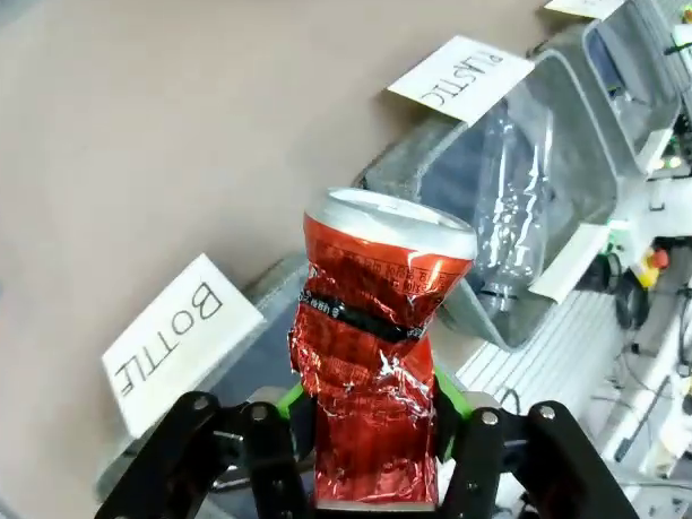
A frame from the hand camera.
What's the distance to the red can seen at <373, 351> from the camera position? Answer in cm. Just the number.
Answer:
11.8
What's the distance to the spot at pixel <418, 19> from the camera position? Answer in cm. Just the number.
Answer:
42.6
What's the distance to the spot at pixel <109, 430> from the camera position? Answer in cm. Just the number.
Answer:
31.7
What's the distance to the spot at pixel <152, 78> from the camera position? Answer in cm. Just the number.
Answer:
32.1
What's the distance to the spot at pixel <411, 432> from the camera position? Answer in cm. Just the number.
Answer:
11.5
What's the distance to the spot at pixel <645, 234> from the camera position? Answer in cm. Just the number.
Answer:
68.5
